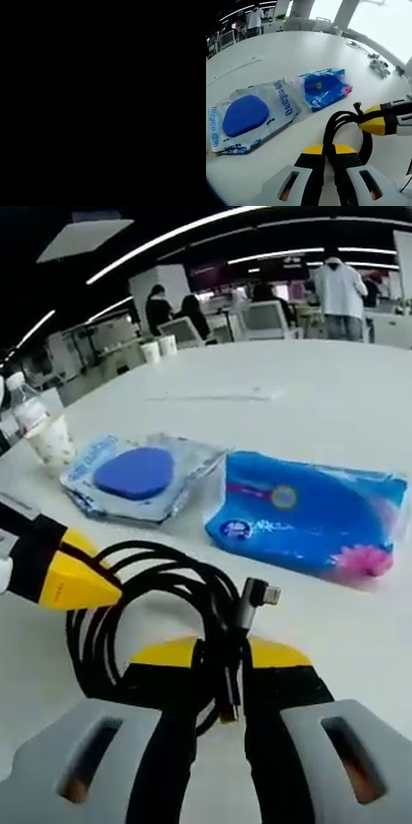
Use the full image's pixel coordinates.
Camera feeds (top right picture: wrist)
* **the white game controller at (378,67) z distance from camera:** 378mm.
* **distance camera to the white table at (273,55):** 300mm.
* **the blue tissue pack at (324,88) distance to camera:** 203mm.
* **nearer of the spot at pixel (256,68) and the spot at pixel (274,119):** The spot at pixel (274,119).
